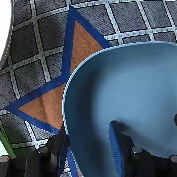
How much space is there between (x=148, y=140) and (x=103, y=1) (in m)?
0.161

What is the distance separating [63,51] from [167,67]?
0.351ft

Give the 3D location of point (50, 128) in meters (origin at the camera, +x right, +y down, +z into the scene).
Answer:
(-0.043, 0.045, 0.142)

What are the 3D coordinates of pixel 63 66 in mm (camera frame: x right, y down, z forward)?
(-27, -23, 137)

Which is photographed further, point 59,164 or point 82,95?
point 82,95

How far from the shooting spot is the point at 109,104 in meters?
0.119

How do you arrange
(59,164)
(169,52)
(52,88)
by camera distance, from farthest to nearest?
(52,88), (169,52), (59,164)

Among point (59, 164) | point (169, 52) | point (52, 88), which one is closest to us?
point (59, 164)

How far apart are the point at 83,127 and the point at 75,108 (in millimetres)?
20

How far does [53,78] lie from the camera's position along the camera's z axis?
13.7 cm

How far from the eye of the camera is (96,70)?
109 millimetres

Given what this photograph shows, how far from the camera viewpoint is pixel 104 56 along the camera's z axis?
0.103 m

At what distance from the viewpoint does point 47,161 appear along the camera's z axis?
0.071 metres

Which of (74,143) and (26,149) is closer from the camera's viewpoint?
(74,143)

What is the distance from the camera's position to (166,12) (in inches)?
5.21

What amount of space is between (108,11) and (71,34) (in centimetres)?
5.0

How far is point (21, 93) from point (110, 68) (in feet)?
0.328

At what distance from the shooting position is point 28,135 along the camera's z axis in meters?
0.143

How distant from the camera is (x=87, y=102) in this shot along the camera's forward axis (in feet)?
0.382

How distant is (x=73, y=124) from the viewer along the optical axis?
108 millimetres

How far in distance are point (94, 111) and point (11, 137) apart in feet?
0.385

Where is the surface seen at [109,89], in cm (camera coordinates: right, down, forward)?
(1.9, 0.1, 11.8)
